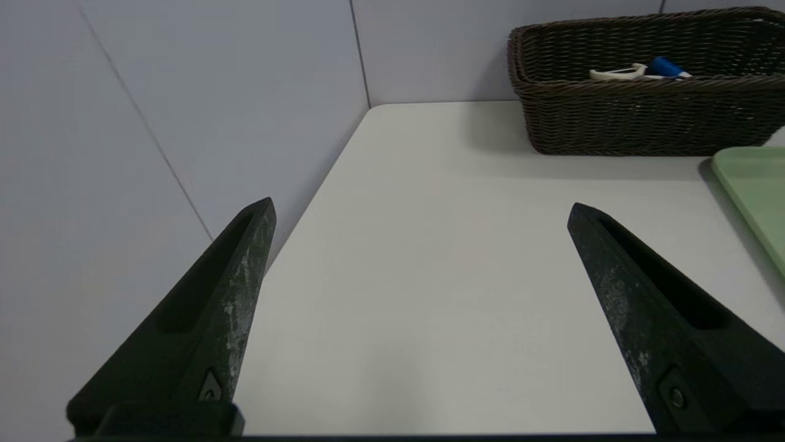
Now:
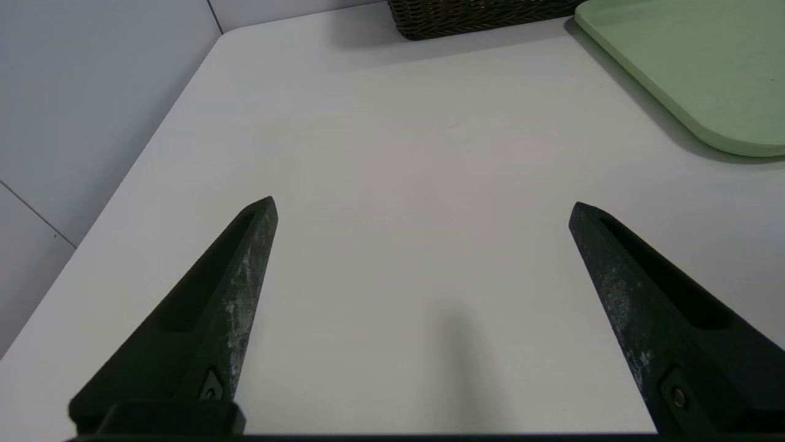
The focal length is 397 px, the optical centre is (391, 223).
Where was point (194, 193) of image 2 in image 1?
[339, 273]
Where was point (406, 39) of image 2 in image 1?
[535, 151]
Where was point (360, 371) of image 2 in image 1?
out of view
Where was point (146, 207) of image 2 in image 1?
[301, 276]
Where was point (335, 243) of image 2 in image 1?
[453, 358]
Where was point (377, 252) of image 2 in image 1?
[488, 378]
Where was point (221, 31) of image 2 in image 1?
[369, 104]
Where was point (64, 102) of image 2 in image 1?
[260, 182]
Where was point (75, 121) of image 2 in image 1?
[263, 196]
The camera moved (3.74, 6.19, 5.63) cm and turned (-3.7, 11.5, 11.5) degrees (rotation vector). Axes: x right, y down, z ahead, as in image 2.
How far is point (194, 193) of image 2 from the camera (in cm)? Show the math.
Same point in image 1: (339, 273)
Lens distortion: small
With the camera's turn undone = (339, 273) rotated by (3.7, -11.5, -11.5) degrees = (265, 267)
Shift in y = 267 - 193 = 74 px
Pixels from centre = 267 - 223 = 44 px
Depth = (focal length * move down - pixels from centre * move ahead) / shift = (397 * 6.19 - 44 * 5.63) / 74 = (2457.43 - 247.72) / 74 = 2209.71 / 74 = 29.9 cm
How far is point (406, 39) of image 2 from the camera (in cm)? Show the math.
Same point in image 1: (535, 151)
Lens distortion: small
With the camera's turn undone = (535, 151) rotated by (3.7, -11.5, -11.5) degrees = (433, 109)
Shift in y = 109 - 39 = 70 px
Pixels from centre = 109 - 223 = -114 px
Depth = (focal length * move down - pixels from centre * move ahead) / shift = (397 * 6.19 - (-114) * 5.63) / 70 = (2457.43 - (-641.82)) / 70 = 3099.25 / 70 = 44.3 cm
